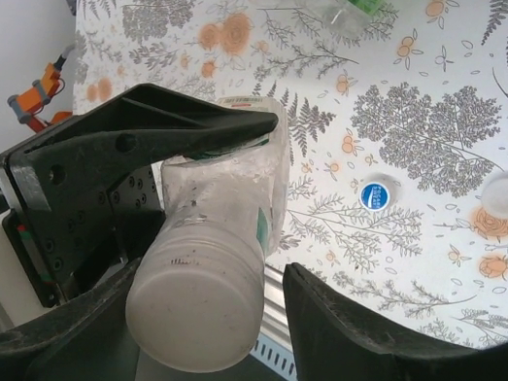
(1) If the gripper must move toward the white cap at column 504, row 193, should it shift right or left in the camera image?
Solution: right
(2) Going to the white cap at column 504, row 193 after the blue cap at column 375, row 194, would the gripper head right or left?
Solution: right
